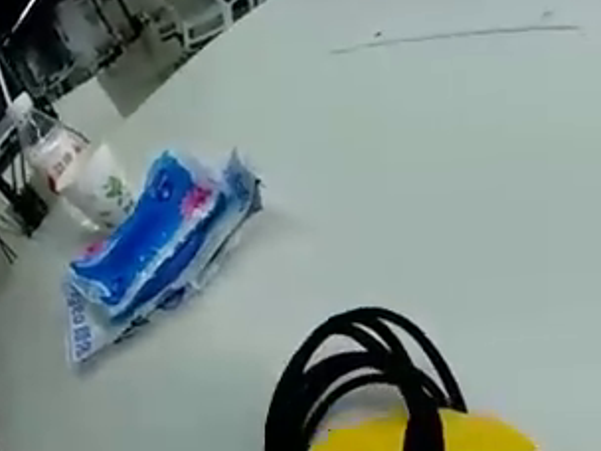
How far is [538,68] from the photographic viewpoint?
0.282 m

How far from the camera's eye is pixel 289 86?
45.9cm

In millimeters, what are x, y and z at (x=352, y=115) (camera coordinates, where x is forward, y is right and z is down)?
(347, 42, -93)

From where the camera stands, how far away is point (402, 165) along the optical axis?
27.0 centimetres

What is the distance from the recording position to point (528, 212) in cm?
19.6

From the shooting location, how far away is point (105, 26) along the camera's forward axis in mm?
4768

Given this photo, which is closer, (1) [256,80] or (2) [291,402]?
(2) [291,402]

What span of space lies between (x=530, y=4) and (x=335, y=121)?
0.274m

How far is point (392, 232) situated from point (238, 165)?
0.136 m

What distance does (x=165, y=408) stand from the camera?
0.224 m

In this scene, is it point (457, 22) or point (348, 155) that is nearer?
point (348, 155)

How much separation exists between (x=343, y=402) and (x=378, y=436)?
0.327ft

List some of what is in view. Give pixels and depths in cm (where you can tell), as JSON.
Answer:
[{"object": "tissue pack", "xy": [151, 246], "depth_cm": 31.2}, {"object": "coiled black cable", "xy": [333, 382]}]

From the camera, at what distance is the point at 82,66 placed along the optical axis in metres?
4.742

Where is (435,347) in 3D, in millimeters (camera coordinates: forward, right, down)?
(172, 58, 54)

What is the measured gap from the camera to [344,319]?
179mm

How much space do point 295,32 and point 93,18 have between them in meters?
5.533

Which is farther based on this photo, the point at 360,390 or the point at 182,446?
the point at 182,446
